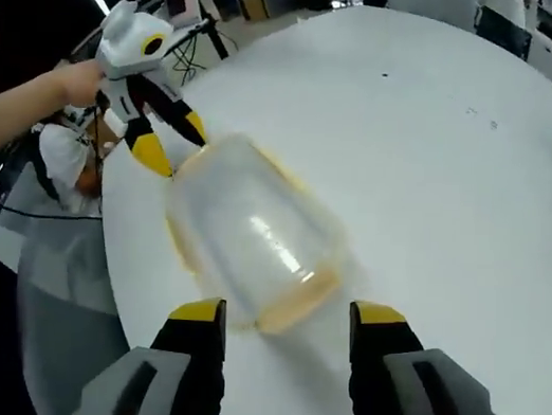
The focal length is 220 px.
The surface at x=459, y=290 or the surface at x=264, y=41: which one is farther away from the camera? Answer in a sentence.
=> The surface at x=264, y=41 sits farther back.
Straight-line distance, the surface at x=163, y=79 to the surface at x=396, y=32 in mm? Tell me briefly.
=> roughly 611 mm
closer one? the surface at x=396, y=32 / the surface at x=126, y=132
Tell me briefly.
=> Looks like the surface at x=126, y=132.
